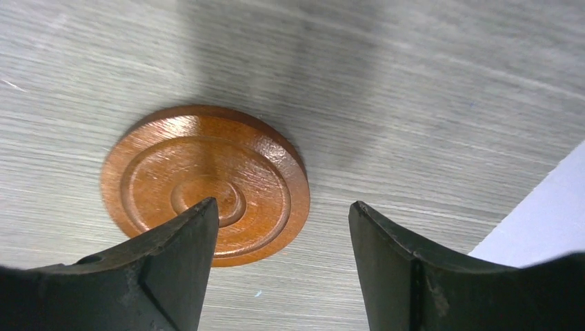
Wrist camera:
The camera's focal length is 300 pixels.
Operator: What's the remaining forward stroke to the ringed coaster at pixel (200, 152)?
Robot: about 16 mm
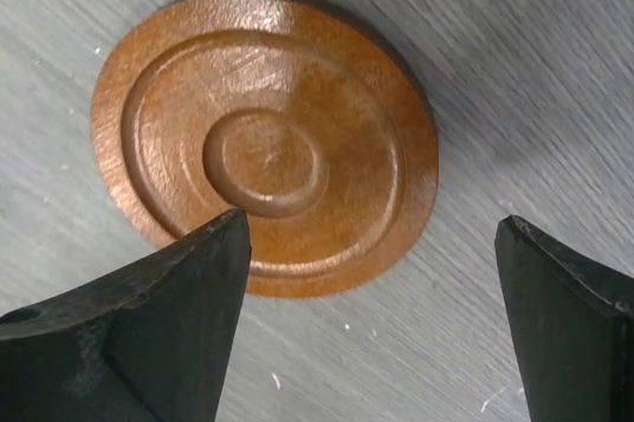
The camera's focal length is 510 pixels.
Operator: What's the remaining forward stroke to the ringed coaster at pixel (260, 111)?
Robot: about 30 mm
